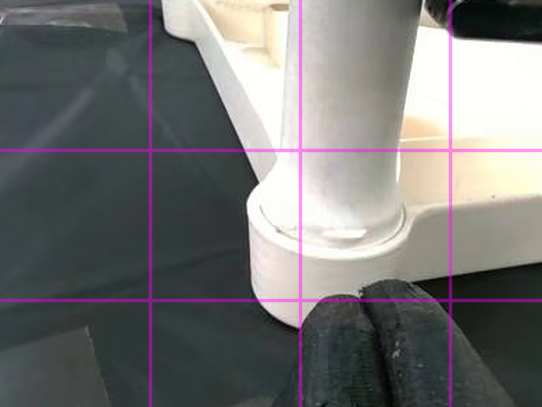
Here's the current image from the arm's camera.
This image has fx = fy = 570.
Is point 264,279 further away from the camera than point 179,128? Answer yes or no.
No.
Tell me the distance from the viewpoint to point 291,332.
Approximately 189 mm.
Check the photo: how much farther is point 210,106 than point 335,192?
Approximately 179 mm.
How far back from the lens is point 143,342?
Approximately 184 mm.
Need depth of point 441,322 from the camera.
Approximately 75 mm.
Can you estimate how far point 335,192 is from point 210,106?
Approximately 194 mm.
